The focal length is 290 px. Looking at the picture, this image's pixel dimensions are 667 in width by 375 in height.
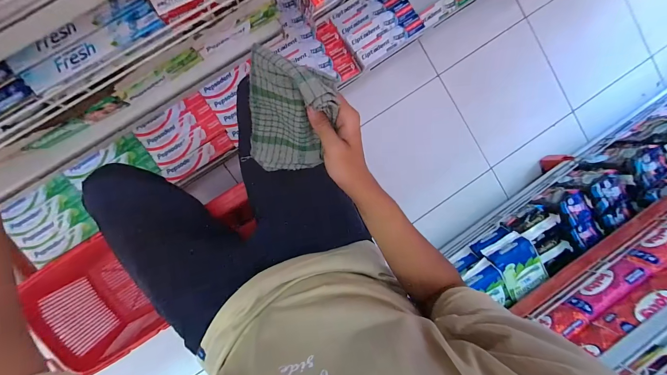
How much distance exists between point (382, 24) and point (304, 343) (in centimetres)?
78.4

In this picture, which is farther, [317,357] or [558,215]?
[558,215]

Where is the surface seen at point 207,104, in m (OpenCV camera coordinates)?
(-0.340, -0.226, 0.773)

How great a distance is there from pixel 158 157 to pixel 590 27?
5.328ft

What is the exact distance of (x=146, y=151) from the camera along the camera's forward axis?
2.493 feet

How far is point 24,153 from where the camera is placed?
48.3 centimetres

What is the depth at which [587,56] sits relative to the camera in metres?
1.140

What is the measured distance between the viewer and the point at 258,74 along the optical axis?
0.299 meters

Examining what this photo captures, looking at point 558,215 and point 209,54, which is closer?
point 209,54

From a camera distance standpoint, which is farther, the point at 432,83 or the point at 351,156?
the point at 432,83

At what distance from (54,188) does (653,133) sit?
162.8 cm

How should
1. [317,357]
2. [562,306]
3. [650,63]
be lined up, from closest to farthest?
1. [317,357]
2. [562,306]
3. [650,63]

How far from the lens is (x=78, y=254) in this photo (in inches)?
29.55

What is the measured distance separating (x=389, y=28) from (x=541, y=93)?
0.714m

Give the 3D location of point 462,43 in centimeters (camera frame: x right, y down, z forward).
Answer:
(54.7, -61.2, 120.8)

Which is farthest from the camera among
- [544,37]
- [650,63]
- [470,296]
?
[544,37]

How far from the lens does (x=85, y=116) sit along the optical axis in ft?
1.631

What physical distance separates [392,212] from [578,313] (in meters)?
0.590

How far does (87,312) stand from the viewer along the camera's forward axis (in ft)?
2.730

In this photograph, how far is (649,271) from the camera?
0.617 metres

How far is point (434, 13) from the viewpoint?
0.833 metres

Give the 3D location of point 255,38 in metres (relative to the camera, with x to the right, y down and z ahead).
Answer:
(-0.151, -0.288, 0.550)

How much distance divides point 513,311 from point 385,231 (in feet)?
2.256
